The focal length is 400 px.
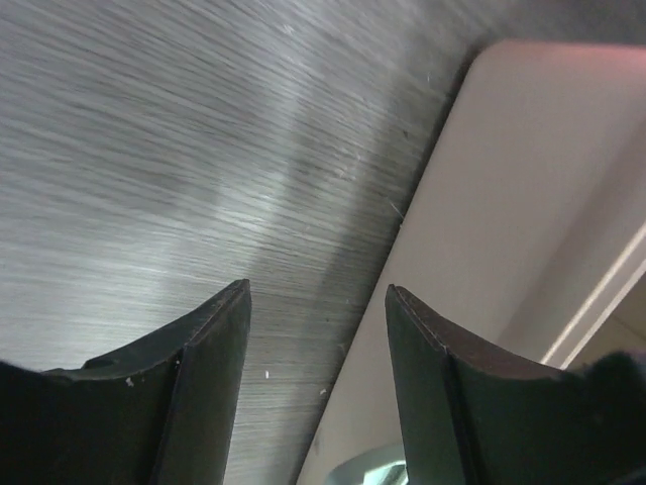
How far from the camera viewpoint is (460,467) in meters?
0.074

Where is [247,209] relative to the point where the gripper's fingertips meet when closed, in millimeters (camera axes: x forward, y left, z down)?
(28, 32, -32)

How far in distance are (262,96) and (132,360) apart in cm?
11.1

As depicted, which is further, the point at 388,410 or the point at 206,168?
the point at 388,410

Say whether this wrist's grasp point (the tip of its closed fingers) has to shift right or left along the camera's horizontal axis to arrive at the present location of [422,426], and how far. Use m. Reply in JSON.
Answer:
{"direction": "right", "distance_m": 0.026}

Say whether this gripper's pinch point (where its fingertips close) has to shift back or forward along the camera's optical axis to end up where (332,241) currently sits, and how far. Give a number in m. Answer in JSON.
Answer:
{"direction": "forward", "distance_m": 0.060}

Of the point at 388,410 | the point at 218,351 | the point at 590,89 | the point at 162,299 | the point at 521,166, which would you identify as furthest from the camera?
the point at 388,410

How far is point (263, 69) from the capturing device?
147 mm

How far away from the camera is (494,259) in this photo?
0.509ft

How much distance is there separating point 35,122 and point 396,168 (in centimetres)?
14.8

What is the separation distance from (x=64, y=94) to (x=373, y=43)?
11.3 cm

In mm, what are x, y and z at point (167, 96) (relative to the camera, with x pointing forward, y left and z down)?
(139, 55, -52)

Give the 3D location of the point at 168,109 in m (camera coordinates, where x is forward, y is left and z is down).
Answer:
(0.141, 0.056, -0.048)

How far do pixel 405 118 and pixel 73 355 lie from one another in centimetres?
19.0

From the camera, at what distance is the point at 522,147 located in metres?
0.148

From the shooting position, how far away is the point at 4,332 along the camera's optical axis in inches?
6.41

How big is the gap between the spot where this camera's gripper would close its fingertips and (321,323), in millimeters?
98

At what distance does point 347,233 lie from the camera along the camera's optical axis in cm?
21.0

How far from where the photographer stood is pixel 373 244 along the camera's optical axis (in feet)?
0.730

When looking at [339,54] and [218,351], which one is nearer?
[218,351]

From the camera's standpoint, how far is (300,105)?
0.160 meters

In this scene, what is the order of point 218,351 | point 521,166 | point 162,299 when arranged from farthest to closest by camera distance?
point 162,299 > point 521,166 > point 218,351

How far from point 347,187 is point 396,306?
0.082 meters

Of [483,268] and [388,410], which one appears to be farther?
[388,410]

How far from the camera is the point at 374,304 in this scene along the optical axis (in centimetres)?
23.5

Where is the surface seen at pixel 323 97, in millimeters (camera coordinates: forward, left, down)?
(162, 0, -60)

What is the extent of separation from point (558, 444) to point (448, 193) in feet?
0.480
